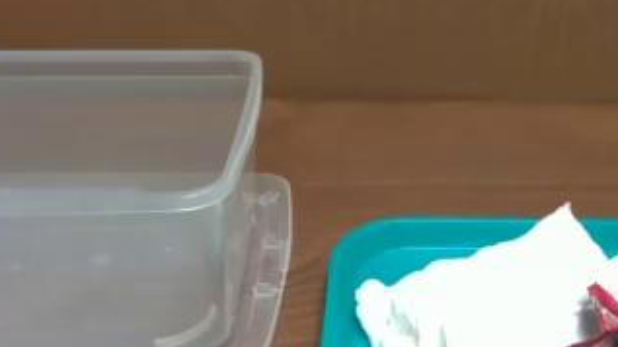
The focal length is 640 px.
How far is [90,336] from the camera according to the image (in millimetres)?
313

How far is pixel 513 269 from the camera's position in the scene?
356 mm

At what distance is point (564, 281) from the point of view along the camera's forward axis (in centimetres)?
34.6

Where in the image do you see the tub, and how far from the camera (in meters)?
[4, 203], 0.270 meters

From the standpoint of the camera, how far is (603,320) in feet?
1.00

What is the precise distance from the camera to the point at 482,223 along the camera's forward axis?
15.13 inches

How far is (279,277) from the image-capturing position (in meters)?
0.37

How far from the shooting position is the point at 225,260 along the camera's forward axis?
30.0 cm

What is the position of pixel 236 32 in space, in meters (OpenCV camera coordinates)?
(-0.064, -0.129, 0.595)

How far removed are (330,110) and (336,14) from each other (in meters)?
0.09

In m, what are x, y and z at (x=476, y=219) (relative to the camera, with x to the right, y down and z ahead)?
(0.105, 0.029, 0.385)

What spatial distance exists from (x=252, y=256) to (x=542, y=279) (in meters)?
0.17

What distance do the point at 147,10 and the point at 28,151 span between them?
19.7cm

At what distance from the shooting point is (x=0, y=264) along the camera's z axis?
0.29 meters

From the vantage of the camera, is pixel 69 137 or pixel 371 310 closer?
pixel 371 310

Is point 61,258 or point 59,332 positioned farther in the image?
point 59,332

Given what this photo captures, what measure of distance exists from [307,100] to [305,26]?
0.07 meters

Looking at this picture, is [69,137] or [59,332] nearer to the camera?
[59,332]
